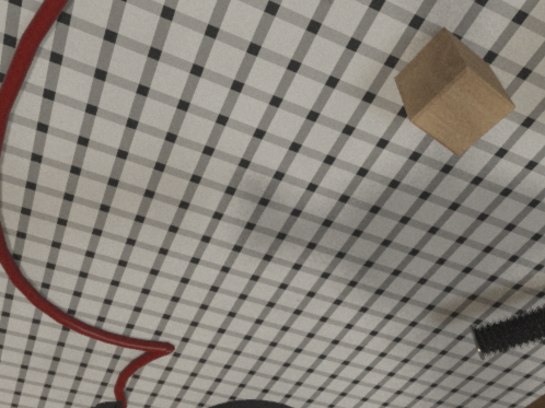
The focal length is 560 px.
closer one (the spot at pixel (339, 281), the block at (452, 93))	The block at (452, 93)
the spot at pixel (71, 58) or the spot at pixel (250, 231) nearer camera	The spot at pixel (71, 58)
distance the block at (452, 93) to the spot at pixel (58, 53)	0.141 m
range the spot at pixel (339, 281) to the spot at pixel (234, 118)	0.111 m
camera range to the spot at pixel (234, 118)	0.227 m
